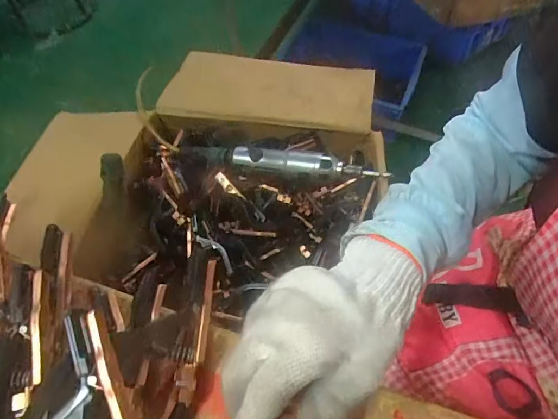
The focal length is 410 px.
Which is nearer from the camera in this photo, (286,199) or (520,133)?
(520,133)

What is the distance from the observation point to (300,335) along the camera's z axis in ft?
0.704

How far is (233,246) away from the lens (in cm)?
57.6

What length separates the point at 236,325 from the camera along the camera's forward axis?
527 millimetres

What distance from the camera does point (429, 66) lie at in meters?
1.377

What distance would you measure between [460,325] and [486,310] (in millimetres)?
28

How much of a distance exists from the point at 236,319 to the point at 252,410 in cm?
32.4

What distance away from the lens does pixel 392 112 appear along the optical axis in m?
1.223

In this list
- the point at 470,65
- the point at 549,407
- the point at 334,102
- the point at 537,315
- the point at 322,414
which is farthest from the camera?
the point at 470,65

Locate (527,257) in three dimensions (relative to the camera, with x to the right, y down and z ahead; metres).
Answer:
(0.174, 0.033, 0.273)

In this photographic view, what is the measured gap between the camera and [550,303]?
9.92 inches

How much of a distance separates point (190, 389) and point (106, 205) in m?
0.344

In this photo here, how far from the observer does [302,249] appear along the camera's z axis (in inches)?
23.62

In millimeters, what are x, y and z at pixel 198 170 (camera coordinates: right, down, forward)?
(-119, -58, 609)

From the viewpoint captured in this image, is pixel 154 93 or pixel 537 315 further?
pixel 154 93

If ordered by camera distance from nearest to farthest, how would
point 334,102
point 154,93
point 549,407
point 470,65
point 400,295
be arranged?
point 400,295 < point 549,407 < point 334,102 < point 154,93 < point 470,65

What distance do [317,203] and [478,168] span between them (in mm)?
305

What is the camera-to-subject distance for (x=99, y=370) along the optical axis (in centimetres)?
22.9

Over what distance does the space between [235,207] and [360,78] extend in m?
0.297

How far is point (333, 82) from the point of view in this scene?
655mm

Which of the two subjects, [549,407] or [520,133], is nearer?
[520,133]

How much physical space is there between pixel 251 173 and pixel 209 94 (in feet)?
0.427

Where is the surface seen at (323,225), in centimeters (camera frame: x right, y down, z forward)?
(6.4, 2.2, 57.7)
